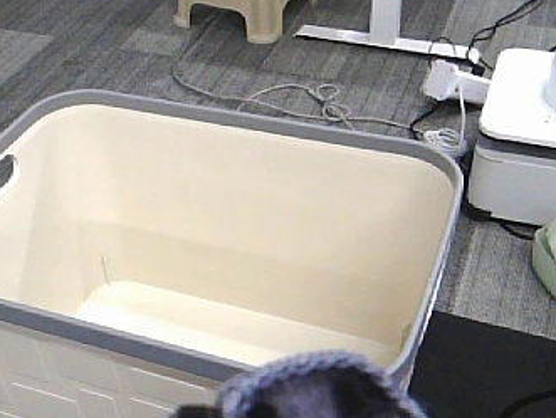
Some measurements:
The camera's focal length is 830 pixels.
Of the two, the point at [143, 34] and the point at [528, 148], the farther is the point at [143, 34].
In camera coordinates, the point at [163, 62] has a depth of 251 cm.
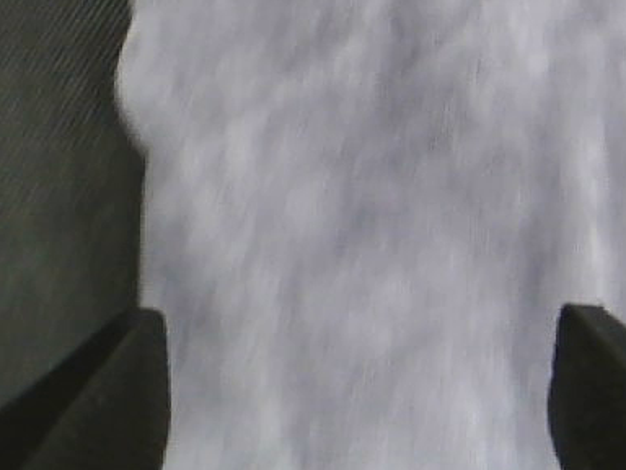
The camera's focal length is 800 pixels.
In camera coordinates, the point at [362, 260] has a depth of 24 cm.
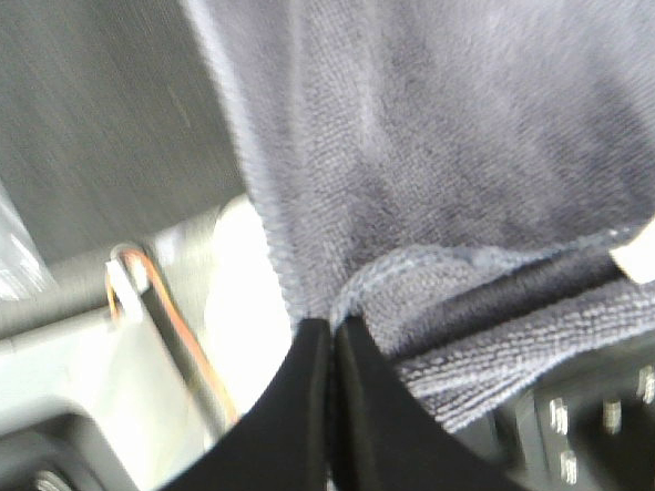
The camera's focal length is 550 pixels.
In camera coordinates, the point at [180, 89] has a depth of 23 cm.
